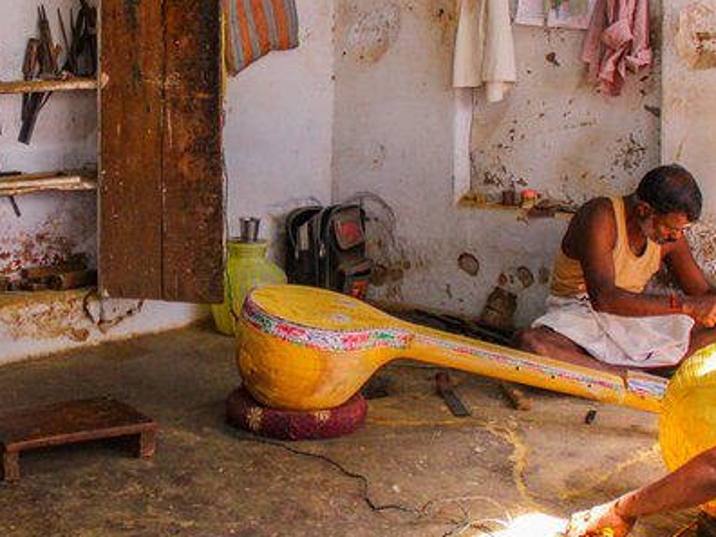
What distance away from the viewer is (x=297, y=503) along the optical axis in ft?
16.2

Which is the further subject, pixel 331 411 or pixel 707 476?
pixel 331 411

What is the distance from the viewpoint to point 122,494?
16.3 feet

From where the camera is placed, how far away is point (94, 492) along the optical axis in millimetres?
4959

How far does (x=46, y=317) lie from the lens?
6855 millimetres

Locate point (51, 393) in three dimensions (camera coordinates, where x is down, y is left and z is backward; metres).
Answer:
(0.60, 1.46, -6.21)

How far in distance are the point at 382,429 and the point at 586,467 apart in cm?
90

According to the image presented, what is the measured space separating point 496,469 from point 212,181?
219 cm

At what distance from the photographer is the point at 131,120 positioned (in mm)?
6748

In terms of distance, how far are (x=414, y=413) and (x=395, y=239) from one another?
2.13 metres

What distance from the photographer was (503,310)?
7489mm

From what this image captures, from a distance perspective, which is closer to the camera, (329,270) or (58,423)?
(58,423)

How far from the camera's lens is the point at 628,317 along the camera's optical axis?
6.45 m

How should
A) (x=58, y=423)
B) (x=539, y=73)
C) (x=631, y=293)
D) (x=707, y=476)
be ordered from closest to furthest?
(x=707, y=476)
(x=58, y=423)
(x=631, y=293)
(x=539, y=73)

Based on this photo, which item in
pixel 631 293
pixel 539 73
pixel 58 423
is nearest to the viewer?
pixel 58 423

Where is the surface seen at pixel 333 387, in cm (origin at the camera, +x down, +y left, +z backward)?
(50, 10, -556)

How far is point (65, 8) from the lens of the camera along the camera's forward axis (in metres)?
7.11

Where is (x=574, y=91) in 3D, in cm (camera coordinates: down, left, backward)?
(-97, -117, -740)

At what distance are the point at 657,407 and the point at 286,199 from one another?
2.97m

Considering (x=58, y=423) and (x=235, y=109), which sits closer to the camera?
(x=58, y=423)

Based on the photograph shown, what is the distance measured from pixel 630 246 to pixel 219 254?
1992 mm

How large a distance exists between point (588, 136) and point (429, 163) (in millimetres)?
954

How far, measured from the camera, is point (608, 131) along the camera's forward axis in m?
7.29
